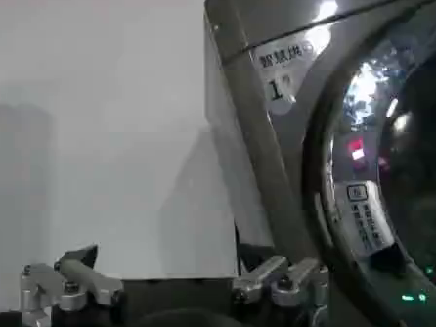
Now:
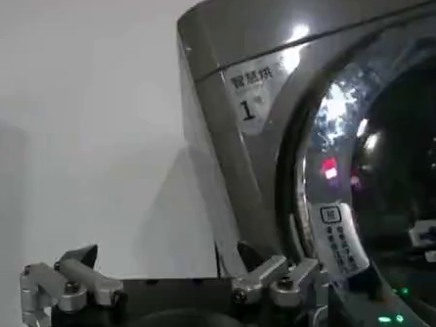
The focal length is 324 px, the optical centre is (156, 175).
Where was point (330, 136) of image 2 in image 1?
[360, 116]
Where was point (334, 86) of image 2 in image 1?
[365, 65]
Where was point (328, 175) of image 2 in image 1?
[356, 156]
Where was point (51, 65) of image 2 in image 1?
[73, 46]
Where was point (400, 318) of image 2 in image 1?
[423, 297]
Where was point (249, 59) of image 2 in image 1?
[279, 37]
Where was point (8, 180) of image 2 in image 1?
[33, 160]
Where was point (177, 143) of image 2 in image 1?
[199, 125]
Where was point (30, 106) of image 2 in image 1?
[53, 87]
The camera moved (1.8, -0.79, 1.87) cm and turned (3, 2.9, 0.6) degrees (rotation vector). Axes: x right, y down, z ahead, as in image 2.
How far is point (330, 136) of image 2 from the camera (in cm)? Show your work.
In image 1: (360, 116)
Lens distortion: small
Corrected for the turn = (360, 116) rotated by (-3, -2.9, -0.6) degrees = (336, 133)
Disparity in x = 336 − 330 = 6 px, too small to triangulate
Estimated depth ≈ 45.1 cm
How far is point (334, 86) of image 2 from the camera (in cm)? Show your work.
In image 1: (365, 65)
Lens distortion: small
Corrected for the turn = (365, 65) rotated by (-3, -2.9, -0.6) degrees = (338, 85)
Disparity in x = 338 − 334 = 4 px, too small to triangulate
Estimated depth ≈ 46.3 cm
